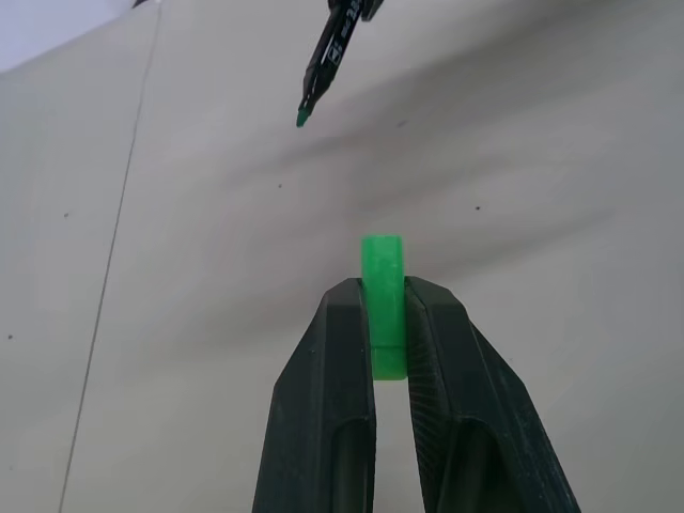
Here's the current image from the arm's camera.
[INFO] closest between the cap at <383, 305> and the spot at pixel <58, 488>: the cap at <383, 305>
[INFO] closest between the spot at pixel <350, 308> and the spot at pixel <392, 220>: the spot at pixel <350, 308>
[INFO] closest between the spot at pixel <336, 359> and the spot at pixel <224, 189>: the spot at pixel <336, 359>
